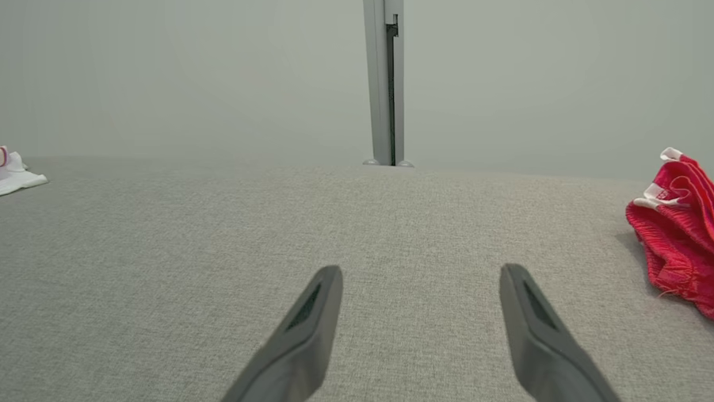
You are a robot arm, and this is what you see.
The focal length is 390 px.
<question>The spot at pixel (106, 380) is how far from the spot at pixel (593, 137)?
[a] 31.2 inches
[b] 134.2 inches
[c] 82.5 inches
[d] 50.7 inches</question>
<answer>[a] 31.2 inches</answer>
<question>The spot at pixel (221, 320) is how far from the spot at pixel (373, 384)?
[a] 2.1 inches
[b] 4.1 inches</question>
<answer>[b] 4.1 inches</answer>
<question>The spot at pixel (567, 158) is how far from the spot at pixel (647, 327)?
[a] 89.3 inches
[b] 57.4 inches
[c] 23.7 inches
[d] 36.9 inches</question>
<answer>[c] 23.7 inches</answer>
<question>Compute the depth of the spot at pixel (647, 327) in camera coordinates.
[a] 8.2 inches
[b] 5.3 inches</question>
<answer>[a] 8.2 inches</answer>
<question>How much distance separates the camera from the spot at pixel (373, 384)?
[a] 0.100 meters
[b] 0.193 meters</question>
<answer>[b] 0.193 meters</answer>
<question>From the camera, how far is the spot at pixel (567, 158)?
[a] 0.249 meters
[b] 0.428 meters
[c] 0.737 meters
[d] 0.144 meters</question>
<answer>[c] 0.737 meters</answer>
